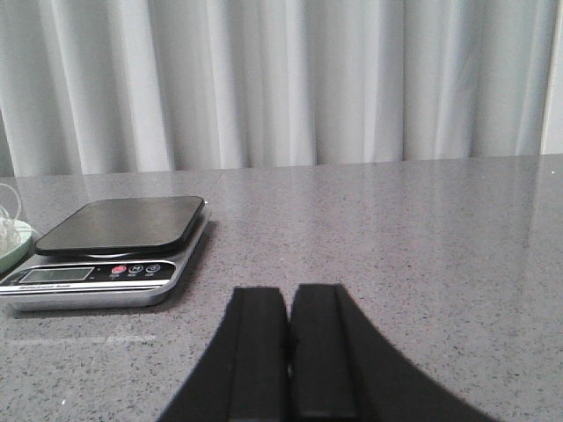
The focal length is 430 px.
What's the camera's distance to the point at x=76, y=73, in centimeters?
76.1 centimeters.
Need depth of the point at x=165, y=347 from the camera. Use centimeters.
30.0 centimeters.
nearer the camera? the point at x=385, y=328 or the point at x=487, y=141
The point at x=385, y=328.
